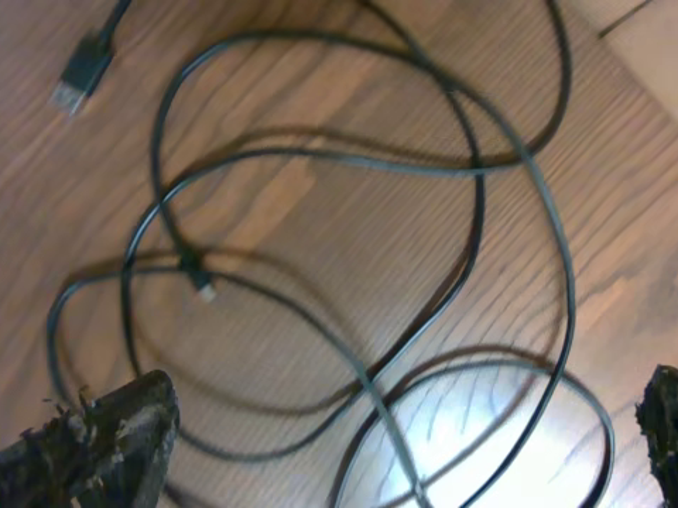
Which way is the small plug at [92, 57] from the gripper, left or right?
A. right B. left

B

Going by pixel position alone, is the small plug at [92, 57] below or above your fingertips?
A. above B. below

A

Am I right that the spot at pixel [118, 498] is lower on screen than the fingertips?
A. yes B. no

A

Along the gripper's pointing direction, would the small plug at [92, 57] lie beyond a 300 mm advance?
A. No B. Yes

A

